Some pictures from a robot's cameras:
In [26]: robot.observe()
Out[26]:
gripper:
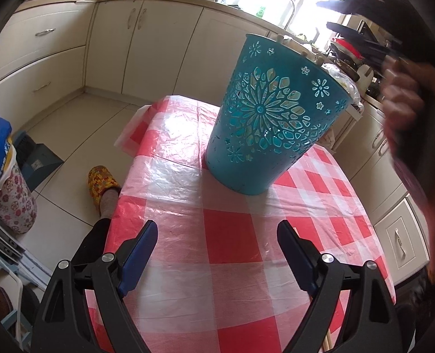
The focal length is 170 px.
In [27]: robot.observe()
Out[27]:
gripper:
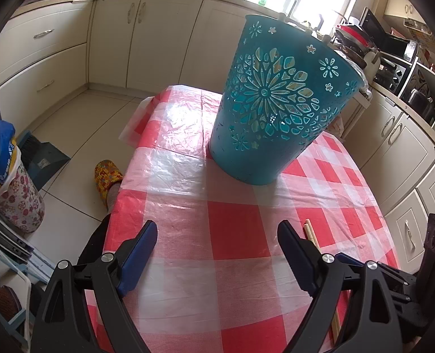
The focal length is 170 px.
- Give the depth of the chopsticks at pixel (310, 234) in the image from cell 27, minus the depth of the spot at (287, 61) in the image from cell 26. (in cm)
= 6.3
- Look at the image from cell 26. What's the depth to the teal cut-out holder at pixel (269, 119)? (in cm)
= 13.9
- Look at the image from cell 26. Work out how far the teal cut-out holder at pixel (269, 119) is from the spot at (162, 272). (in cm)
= 15.1
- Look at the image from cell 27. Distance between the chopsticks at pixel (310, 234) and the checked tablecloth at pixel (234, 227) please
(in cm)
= 9.0
